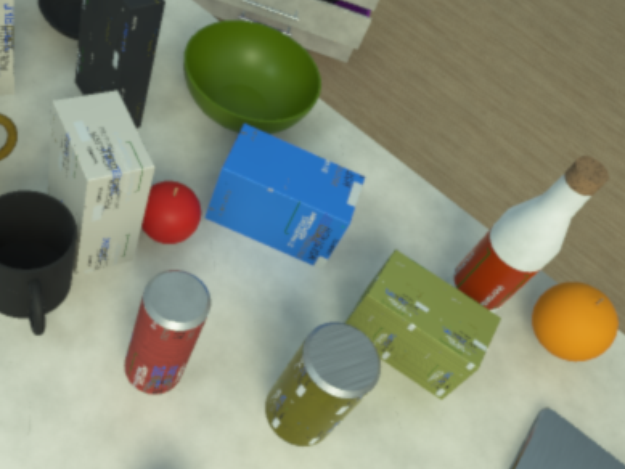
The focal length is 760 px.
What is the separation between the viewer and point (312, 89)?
885 millimetres

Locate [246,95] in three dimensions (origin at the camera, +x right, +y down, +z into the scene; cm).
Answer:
(-8.0, -16.7, 90.4)

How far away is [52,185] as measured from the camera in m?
0.699

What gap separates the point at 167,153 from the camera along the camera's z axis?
822 millimetres

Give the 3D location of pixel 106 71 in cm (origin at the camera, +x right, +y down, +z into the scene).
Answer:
(-21.0, -16.7, 75.9)

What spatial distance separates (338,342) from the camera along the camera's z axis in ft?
2.000

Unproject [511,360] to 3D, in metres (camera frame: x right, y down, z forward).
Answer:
(0.207, 0.132, 0.811)

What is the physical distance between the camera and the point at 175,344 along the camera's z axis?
0.581 metres

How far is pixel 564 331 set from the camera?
0.782 m

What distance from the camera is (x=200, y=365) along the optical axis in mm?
693

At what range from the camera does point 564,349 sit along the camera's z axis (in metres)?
0.789

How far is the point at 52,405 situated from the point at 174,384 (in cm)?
10.5

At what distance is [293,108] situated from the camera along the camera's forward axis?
895mm
